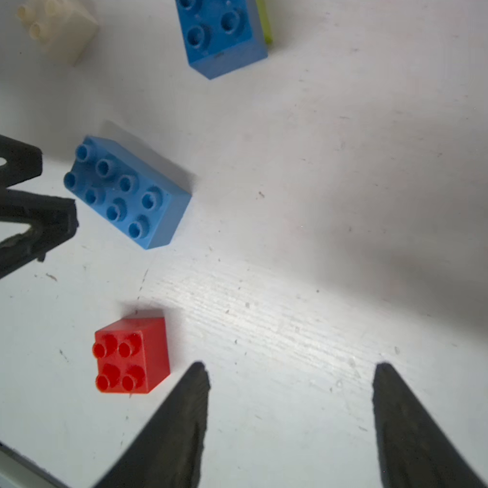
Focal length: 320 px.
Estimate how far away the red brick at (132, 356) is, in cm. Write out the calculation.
Physical size ≈ 3.8 cm
Edges: (96, 360), (168, 353)
Size in pixels = √((168 − 96)² + (360 − 353)²) = 72 px
Depth = focal length × physical size / size in pixels = 320 × 3.8 / 72 = 16.9 cm
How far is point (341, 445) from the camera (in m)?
0.164
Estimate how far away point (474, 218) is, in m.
0.149
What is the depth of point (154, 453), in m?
0.063
